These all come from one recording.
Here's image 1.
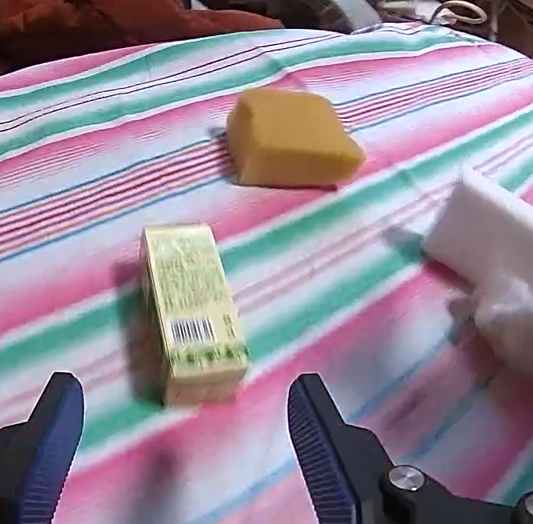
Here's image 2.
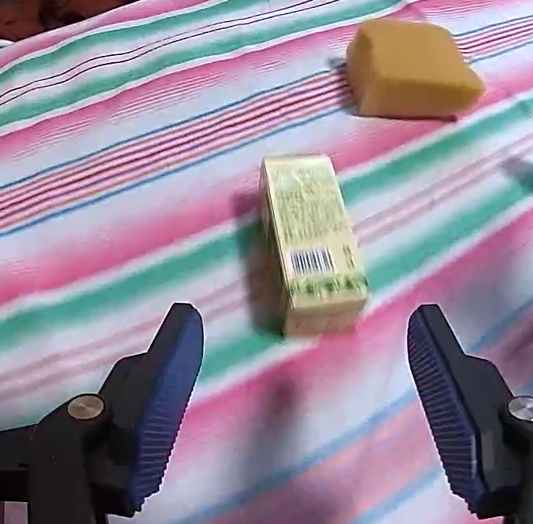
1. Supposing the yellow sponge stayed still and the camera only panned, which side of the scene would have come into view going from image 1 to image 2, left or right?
left
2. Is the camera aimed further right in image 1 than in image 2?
yes
